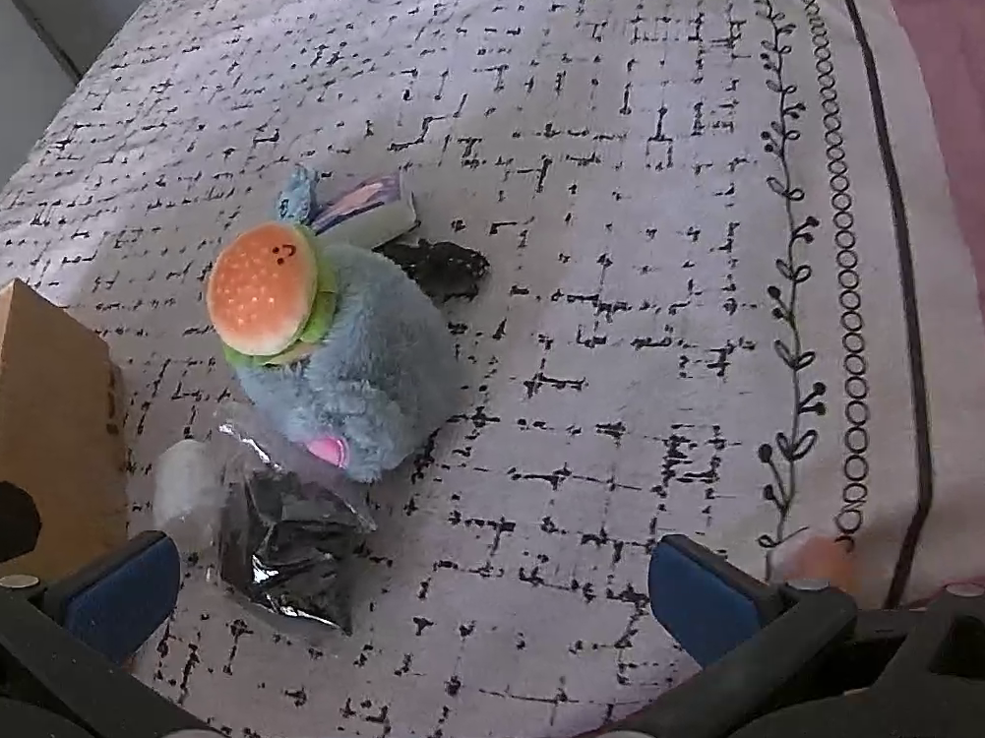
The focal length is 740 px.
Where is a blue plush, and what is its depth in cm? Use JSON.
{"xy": [376, 389], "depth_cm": 26.4}
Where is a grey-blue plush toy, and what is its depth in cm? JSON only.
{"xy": [338, 348], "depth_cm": 26.8}
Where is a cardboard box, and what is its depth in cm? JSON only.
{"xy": [15, 393], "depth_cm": 31.0}
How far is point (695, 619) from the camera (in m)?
0.105
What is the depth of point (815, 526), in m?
0.229
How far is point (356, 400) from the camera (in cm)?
26.2
